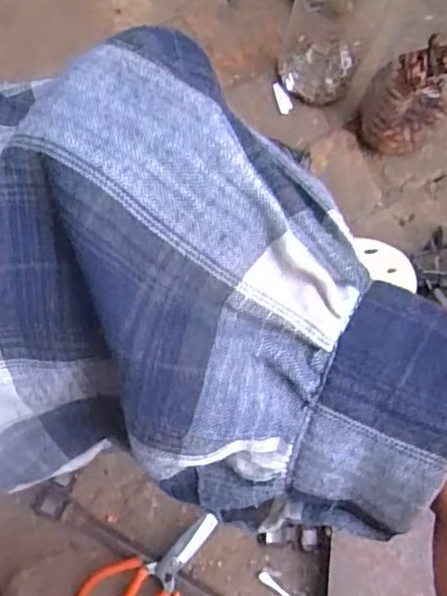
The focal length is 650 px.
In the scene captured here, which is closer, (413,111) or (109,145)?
(109,145)

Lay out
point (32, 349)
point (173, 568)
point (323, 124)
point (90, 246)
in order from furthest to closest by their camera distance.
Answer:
point (323, 124), point (173, 568), point (32, 349), point (90, 246)

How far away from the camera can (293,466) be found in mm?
200

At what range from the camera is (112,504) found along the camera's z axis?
69.6cm

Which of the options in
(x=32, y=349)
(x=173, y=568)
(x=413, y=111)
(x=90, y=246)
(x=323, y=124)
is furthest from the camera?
(x=323, y=124)

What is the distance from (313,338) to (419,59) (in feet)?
2.066

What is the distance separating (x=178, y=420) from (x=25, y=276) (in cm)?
6.4

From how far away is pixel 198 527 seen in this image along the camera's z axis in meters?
0.657

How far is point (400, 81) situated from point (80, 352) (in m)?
0.629

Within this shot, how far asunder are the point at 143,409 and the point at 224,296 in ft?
0.129

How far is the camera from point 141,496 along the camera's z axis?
698 millimetres

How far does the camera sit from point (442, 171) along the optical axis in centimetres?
80.4

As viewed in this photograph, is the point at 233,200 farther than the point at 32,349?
No

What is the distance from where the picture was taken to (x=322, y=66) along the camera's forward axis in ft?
2.576

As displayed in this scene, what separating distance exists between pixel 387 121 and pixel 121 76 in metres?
0.616

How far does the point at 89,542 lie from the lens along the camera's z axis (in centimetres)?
67.9

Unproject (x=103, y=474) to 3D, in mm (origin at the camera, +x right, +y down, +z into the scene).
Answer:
(-133, 196, 707)

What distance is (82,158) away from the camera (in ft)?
0.564

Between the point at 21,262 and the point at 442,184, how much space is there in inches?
27.56

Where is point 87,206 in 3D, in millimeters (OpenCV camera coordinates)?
(-35, -24, 169)

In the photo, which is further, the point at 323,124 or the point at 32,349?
the point at 323,124

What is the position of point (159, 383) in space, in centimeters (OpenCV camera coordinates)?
(-1.7, 2.3, 17.1)

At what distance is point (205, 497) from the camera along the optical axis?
236mm
